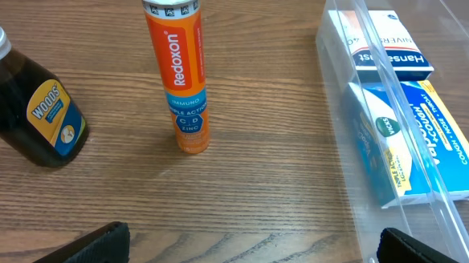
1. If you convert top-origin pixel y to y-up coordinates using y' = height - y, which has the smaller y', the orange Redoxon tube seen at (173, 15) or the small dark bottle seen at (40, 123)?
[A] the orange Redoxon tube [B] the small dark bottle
B
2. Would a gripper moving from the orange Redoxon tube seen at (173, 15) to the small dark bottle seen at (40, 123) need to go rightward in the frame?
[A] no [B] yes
A
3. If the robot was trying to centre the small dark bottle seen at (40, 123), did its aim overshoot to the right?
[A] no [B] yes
B
